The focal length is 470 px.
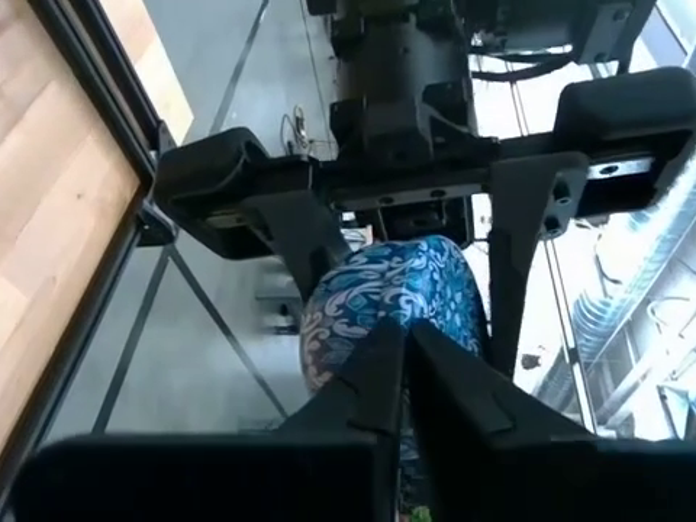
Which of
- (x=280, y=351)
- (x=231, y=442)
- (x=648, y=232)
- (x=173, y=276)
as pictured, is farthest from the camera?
(x=280, y=351)

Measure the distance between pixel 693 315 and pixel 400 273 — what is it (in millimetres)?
3925

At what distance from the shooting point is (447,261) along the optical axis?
13.1 centimetres

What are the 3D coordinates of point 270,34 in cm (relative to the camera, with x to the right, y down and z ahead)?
(-60.8, -178.8, 371.0)

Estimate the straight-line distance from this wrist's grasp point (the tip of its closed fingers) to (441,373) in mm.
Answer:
32

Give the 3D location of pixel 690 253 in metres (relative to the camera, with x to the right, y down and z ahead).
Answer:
(2.491, -0.058, 3.315)

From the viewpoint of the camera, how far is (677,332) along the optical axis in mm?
3278

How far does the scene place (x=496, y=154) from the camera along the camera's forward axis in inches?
6.23

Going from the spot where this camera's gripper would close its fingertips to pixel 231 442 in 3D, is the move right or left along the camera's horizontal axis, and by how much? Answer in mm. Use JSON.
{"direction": "left", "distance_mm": 23}

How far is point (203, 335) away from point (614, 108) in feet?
8.670

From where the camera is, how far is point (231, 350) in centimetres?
295.8

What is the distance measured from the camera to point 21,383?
16.75 inches

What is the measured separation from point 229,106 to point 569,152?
120.91 inches

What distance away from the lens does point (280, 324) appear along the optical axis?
12.731ft

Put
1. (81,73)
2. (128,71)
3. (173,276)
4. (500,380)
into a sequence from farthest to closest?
(173,276)
(128,71)
(81,73)
(500,380)

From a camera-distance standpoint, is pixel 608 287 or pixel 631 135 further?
pixel 608 287

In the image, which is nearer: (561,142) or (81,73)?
(561,142)

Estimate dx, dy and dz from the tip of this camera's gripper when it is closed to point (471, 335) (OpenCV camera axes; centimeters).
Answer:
(2.0, 0.3, 1.9)

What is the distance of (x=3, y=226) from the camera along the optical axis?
40.9 centimetres

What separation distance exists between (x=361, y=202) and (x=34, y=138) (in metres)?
0.410

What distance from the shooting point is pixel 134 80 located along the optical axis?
550 mm

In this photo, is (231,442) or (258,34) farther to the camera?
(258,34)

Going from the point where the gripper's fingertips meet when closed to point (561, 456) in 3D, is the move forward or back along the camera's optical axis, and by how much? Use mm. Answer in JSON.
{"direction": "back", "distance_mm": 68}

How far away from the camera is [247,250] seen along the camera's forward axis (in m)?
0.206

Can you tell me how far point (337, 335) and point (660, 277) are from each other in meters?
4.234

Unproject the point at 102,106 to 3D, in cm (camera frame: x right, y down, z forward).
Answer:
(-27.2, -17.1, 52.7)

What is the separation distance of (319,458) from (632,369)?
14.624 feet
